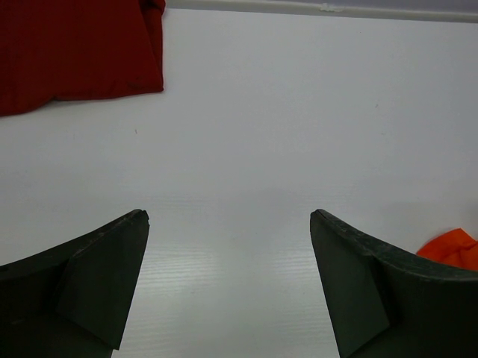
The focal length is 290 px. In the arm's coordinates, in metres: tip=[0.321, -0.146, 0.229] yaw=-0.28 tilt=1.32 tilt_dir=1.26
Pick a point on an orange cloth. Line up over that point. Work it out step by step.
Orange cloth: pixel (455, 249)
Spot straight below the gripper: (218, 272)
Error right in the image ≈ 0.295 m
Error up in the image ≈ 0.027 m
Image right, in the arm's axes = (cos(yaw), sin(yaw)) = (cos(-0.28), sin(-0.28)) = (0.961, -0.276)
Image up, in the arm's axes = (-sin(yaw), cos(yaw)) = (0.276, 0.961)
Move = error right × image right + error up × image up = 0.295 × (0.961, -0.276) + 0.027 × (0.276, 0.961) = (0.291, -0.055) m
Goal = tip + move = (0.321, -0.146) + (0.291, -0.055) = (0.612, -0.201) m
Distance to move = √(0.291² + (-0.055)²) = 0.296 m
Already lined up (within 0.02 m)? 0.296 ≥ 0.02, so no
